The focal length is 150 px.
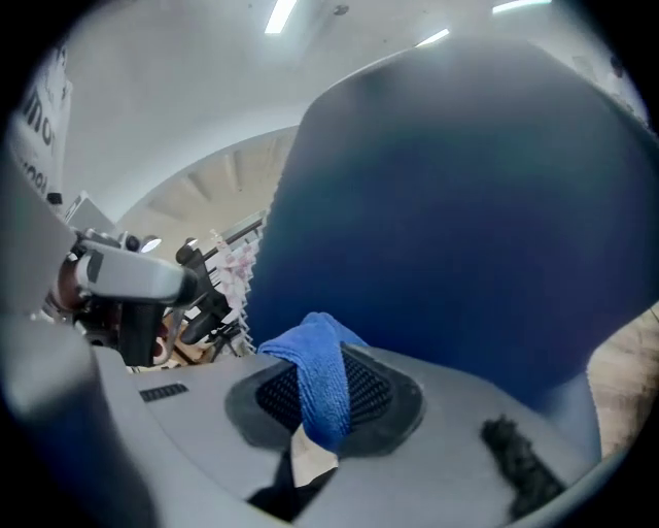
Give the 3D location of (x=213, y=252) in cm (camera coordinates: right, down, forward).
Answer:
(-156.4, -18.2, 177.1)

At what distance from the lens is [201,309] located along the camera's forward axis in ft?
3.871

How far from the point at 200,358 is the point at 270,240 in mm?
2355

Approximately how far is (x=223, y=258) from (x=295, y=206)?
1094mm

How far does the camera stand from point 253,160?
464.2 centimetres

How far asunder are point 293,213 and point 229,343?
173.2 cm

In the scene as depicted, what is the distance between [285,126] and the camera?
1972mm

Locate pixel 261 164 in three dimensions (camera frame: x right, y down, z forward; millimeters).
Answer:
(-2762, -3992, 5163)

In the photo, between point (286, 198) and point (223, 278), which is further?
point (223, 278)

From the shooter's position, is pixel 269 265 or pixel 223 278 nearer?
pixel 269 265

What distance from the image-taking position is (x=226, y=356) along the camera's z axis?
1.207m

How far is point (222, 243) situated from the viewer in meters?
0.958

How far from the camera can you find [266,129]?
6.022 feet

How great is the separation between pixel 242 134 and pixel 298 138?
2.703 metres

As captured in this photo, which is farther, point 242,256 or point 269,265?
point 242,256

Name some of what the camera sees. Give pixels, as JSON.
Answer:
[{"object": "blue cloth", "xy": [321, 376]}]

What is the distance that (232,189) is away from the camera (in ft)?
18.160

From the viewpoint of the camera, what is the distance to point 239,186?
566.0cm
